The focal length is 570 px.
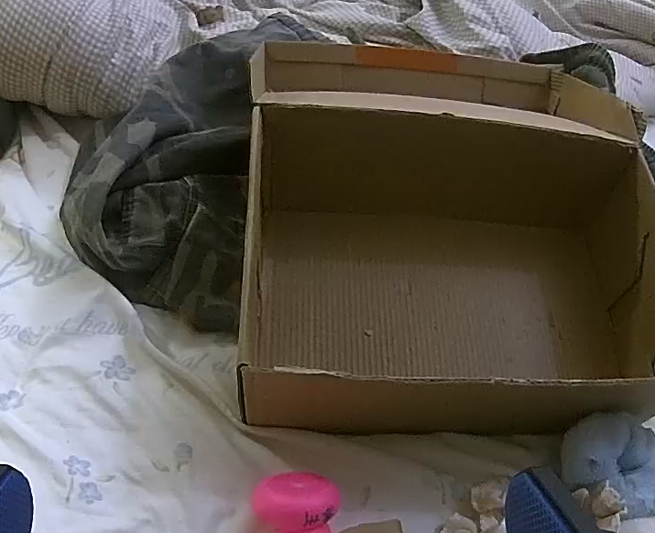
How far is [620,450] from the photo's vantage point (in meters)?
0.291

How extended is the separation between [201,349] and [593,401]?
24.9 cm

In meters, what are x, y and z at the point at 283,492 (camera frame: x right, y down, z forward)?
(-0.020, 0.111, 0.262)

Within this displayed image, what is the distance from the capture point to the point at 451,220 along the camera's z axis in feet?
1.457

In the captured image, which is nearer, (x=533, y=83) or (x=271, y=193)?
(x=271, y=193)

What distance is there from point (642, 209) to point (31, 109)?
0.634 metres

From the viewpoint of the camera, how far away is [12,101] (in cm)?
56.0

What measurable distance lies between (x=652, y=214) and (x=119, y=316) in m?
0.381

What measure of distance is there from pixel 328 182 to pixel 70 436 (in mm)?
247

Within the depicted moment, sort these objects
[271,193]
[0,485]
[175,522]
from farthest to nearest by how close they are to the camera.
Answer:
[271,193], [175,522], [0,485]

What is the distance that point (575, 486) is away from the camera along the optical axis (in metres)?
0.295

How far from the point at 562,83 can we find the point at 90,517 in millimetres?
534

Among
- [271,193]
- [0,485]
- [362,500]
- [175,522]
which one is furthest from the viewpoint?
[271,193]

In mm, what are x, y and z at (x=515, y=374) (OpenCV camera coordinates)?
(130, 72, 369)

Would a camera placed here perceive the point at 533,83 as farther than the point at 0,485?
Yes

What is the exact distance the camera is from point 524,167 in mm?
394

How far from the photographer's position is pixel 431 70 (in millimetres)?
518

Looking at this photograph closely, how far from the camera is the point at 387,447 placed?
0.319 metres

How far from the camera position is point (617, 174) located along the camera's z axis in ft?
1.291

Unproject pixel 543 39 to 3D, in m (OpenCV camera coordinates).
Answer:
(0.277, -0.286, 0.637)

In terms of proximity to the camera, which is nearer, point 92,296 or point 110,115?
point 92,296

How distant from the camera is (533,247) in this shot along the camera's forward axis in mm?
437

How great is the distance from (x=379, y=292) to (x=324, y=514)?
0.180 m
